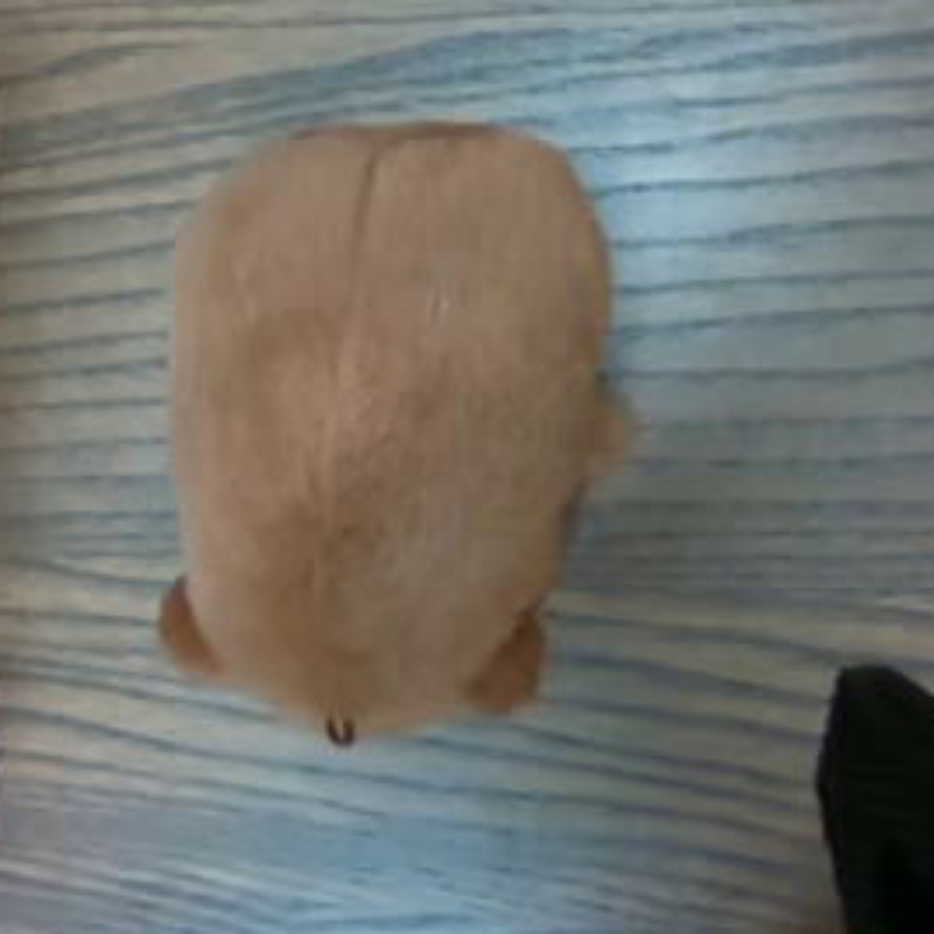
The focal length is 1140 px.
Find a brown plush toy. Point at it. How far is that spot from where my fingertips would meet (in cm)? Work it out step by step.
Where the fingertips would meet: at (386, 734), depth ≈ 9.5 cm
Brown plush toy: at (393, 414), depth ≈ 16.3 cm
Ahead = object depth - fingertip depth = 16.3 - 9.5 = 6.8 cm
Right of the fingertips ≈ 0.1 cm
Down from the fingertips ≈ -2.1 cm
Total distance = sqrt(ahead^2 + right^2 + down^2) = sqrt(6.8^2 + 0.1^2 + (-2.1)^2) = 7.1 cm
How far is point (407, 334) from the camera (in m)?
0.165
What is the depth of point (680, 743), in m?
0.237
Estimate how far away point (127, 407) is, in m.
0.262
